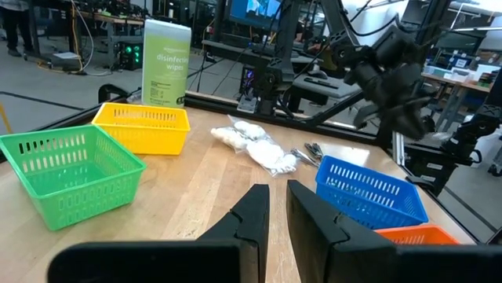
> How far is the blue tray at (372,188) laterally from where the fingertips are?
[A] right by 20 cm [B] left by 20 cm
[A] right by 20 cm
> Give the lateral move that would center the gripper on the orange tray at (424,234).
[A] left by 21 cm [B] right by 21 cm
[B] right by 21 cm
> how far forward along the approach axis is the blue tray at (372,188) relative to the finger tips
[A] 59 cm [B] 29 cm
[B] 29 cm
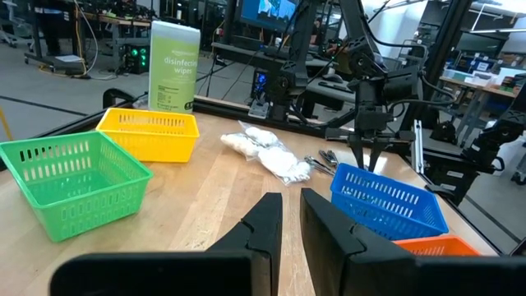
> How far is the blue tray at (409,205) laterally from where the fingertips are?
[A] left by 22 cm [B] right by 22 cm
[B] right by 22 cm
> Give the lateral move that would center the gripper on the orange tray at (448,245).
[A] right by 21 cm [B] left by 21 cm
[A] right by 21 cm
> how far forward along the approach axis is the orange tray at (448,245) relative to the finger tips
[A] 3 cm [B] 8 cm [C] 36 cm [D] 17 cm
[D] 17 cm
